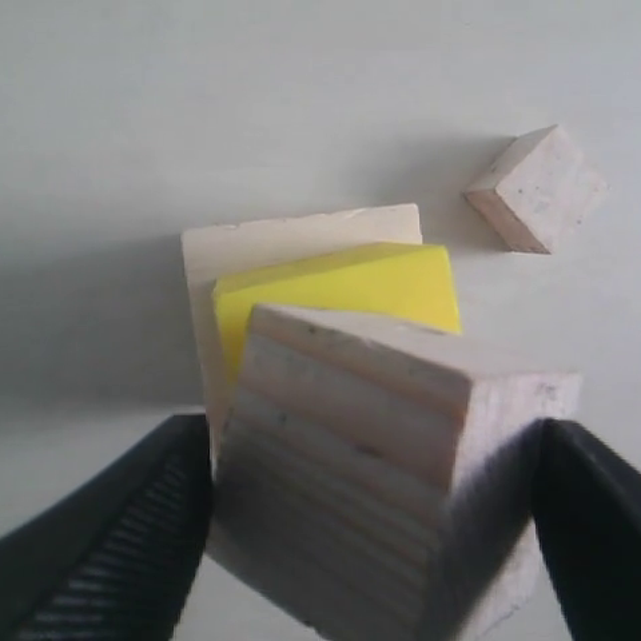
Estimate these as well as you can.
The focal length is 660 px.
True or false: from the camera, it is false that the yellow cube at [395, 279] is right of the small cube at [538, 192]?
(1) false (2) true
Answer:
(2) true
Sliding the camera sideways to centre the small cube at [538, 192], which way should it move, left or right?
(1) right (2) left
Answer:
(1) right
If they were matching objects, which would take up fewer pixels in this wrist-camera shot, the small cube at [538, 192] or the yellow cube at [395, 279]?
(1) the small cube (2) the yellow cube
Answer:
(1) the small cube
